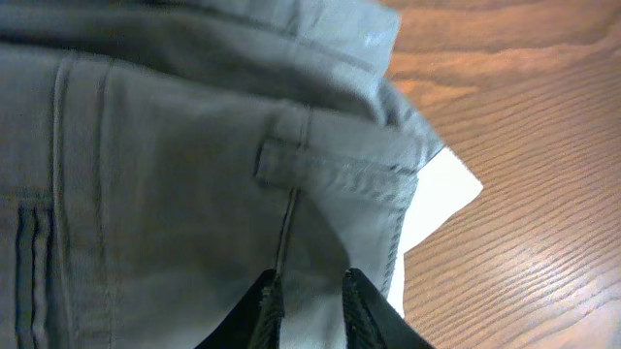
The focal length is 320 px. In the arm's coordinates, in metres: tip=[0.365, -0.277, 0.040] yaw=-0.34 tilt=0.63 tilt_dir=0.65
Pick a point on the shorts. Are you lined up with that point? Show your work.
Shorts: pixel (175, 174)
Spot straight below the gripper: (292, 273)
Gap right in the picture ≈ -0.040 m
Gap up in the picture ≈ 0.034 m
Picture right, in the arm's axes = (cos(yaw), sin(yaw)) = (cos(-0.34), sin(-0.34)) = (0.943, -0.333)
Picture up, in the arm's axes = (-sin(yaw), cos(yaw)) = (0.333, 0.943)
Move = gap right × picture right + gap up × picture up = -0.040 × (0.943, -0.333) + 0.034 × (0.333, 0.943) = (-0.026, 0.045) m
Goal = tip + move = (0.365, -0.277) + (-0.026, 0.045) = (0.339, -0.232) m
Length of the move = √((-0.026)² + 0.045²) = 0.052 m
Lined up (within 0.02 m)? 0.052 ≥ 0.02, so no
